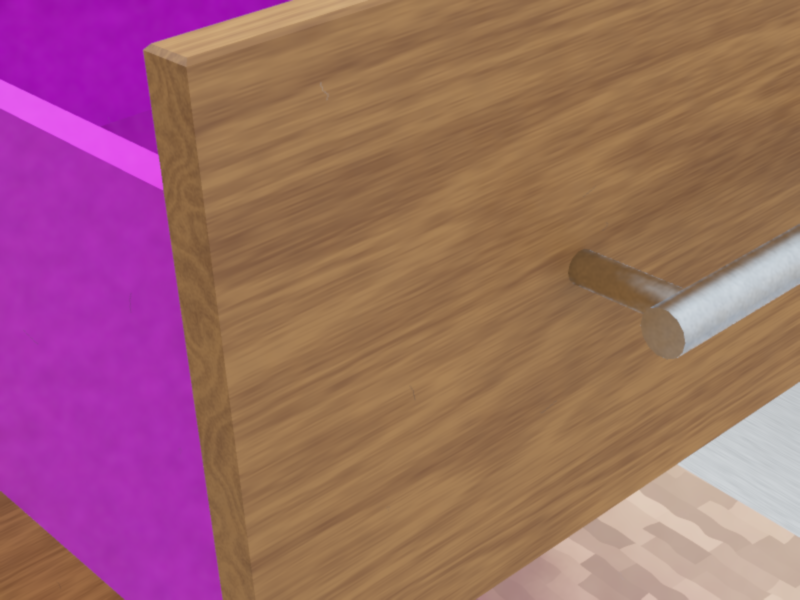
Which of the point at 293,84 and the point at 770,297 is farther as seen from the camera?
the point at 770,297

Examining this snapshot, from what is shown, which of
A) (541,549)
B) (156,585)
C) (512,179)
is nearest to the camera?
(512,179)

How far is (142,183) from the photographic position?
0.245 m

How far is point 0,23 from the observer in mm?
529

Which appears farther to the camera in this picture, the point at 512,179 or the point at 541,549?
the point at 541,549

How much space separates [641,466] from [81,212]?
0.153 meters

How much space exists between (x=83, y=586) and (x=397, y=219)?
11.04 inches

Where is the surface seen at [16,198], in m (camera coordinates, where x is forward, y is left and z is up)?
(0.288, 0.078, 0.021)

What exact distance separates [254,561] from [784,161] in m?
0.165

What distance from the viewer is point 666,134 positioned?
1.004ft

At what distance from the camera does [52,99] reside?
1.821ft

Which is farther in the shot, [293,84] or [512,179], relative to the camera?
[512,179]

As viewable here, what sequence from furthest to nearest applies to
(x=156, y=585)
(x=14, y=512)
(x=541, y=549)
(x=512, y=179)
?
(x=14, y=512)
(x=541, y=549)
(x=156, y=585)
(x=512, y=179)

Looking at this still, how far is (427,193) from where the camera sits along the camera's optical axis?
262 millimetres

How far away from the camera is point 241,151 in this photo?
0.751 ft

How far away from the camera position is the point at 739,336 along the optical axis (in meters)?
0.356

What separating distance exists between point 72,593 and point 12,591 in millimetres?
24

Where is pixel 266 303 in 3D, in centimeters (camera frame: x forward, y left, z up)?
(24.4, 2.3, -0.1)

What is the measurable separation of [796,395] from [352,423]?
1.635 meters

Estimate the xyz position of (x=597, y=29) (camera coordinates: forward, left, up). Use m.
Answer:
(0.279, -0.039, 0.053)

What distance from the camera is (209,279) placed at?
0.235 meters

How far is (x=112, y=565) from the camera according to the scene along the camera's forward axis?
0.324 m

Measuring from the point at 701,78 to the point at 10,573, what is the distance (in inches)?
11.26
